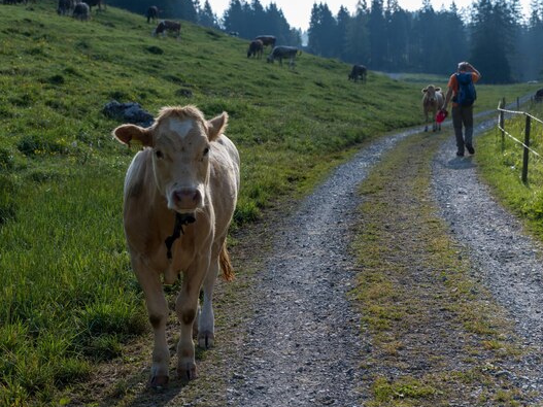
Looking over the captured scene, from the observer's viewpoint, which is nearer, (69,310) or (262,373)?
(262,373)

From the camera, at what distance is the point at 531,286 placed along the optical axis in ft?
24.1

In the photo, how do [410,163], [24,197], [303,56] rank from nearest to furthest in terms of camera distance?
[24,197], [410,163], [303,56]

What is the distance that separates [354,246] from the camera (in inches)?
371

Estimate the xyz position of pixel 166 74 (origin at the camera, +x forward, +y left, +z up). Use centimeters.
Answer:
(3076, 532, 652)

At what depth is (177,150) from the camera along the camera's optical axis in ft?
16.6

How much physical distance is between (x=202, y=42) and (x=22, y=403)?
4963cm

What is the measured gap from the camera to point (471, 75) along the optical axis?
695 inches

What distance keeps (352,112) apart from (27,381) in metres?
26.7

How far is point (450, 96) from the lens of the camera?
1820 cm

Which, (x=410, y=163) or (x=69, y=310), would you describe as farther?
(x=410, y=163)

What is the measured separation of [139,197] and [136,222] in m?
0.25

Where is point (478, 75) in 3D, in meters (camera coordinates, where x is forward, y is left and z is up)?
(17.85, -6.18, 3.81)

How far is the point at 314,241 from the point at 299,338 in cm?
385

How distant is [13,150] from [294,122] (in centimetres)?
1216

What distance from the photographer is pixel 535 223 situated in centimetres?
1010

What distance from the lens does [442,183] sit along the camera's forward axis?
46.4 feet

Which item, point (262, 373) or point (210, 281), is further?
point (210, 281)

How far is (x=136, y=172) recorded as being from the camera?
236 inches

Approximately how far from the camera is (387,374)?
528 centimetres

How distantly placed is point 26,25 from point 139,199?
109 ft

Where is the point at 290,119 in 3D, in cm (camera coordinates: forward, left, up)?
(2469, -76, 345)

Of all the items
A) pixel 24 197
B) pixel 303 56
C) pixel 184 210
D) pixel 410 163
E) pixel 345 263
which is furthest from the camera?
pixel 303 56
